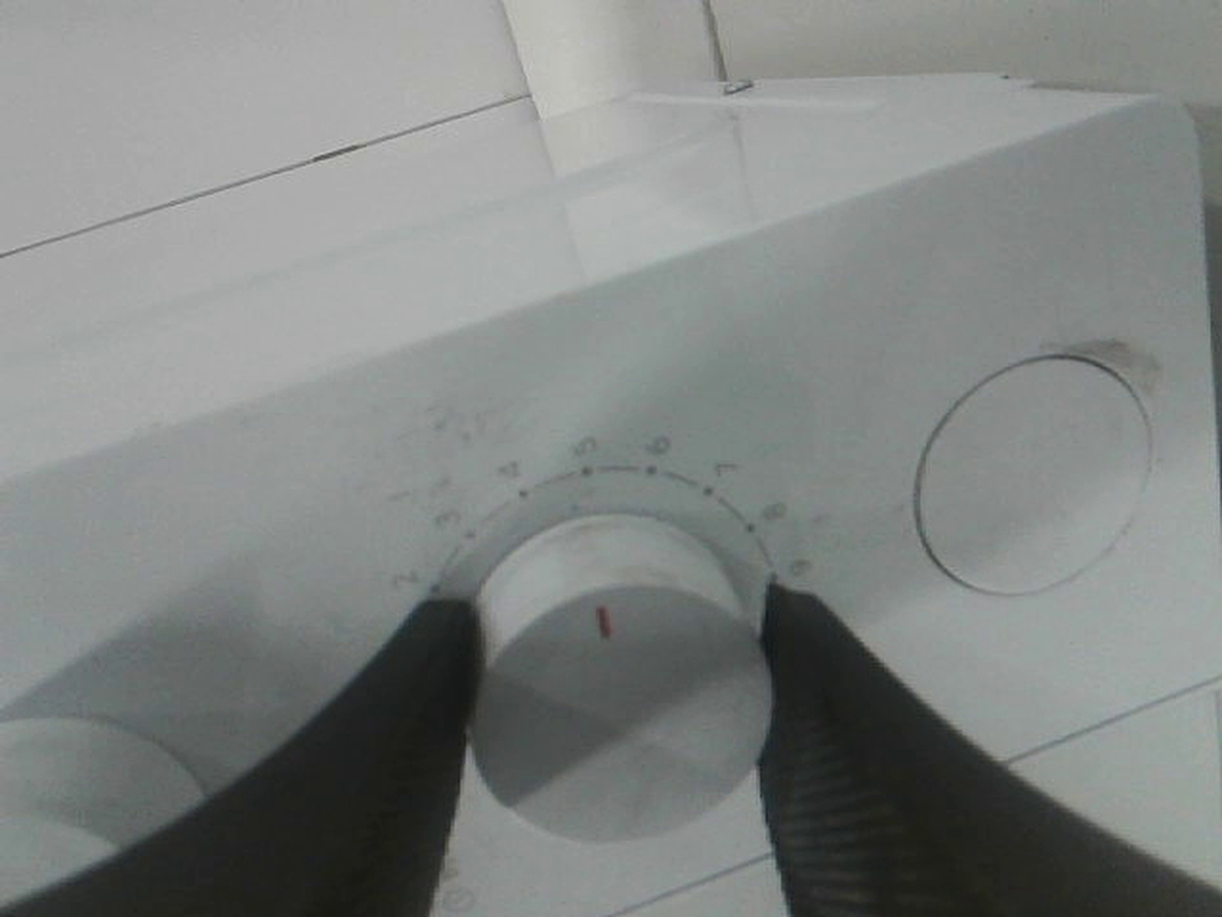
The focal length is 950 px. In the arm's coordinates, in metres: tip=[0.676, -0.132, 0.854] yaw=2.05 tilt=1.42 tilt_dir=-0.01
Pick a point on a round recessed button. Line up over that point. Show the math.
Round recessed button: at (1035, 480)
Where the gripper would land: (612, 669)
Gap right in the picture ≈ -0.006 m, ignoring height (the point only appears right of the landing spot because of the viewpoint)
Gap up in the picture ≈ -0.007 m, ignoring height (the point only appears above the landing spot because of the viewpoint)
Picture right, in the arm's axes = (cos(yaw), sin(yaw)) = (cos(2.05), sin(2.05)) = (-0.461, 0.887)
Picture up, in the arm's axes = (-sin(yaw), cos(yaw)) = (-0.887, -0.461)
Move = gap right * picture right + gap up * picture up = -0.006 * (-0.461, 0.887) + (-0.007) * (-0.887, -0.461) = (0.009, -0.002) m
Goal = tip + move = (0.676, -0.132) + (0.009, -0.002) = (0.685, -0.134) m
Distance to move = sqrt(0.009^2 + (-0.002)^2) = 0.009 m
Lined up before moving (within 0.02 m)? 0.009 < 0.02, so yes
